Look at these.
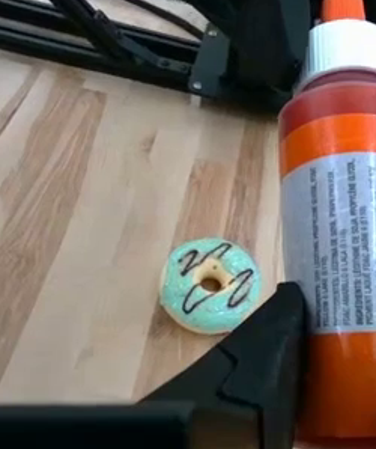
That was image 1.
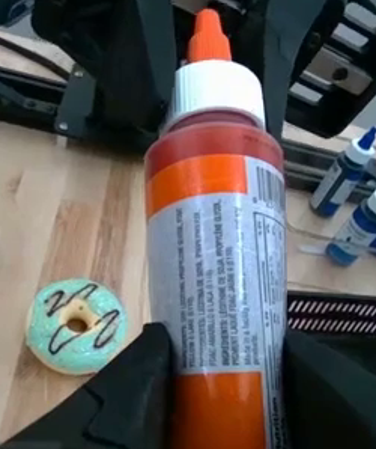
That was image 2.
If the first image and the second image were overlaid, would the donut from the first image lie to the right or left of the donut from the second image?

right

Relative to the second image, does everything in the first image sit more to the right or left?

right

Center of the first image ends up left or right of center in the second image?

left

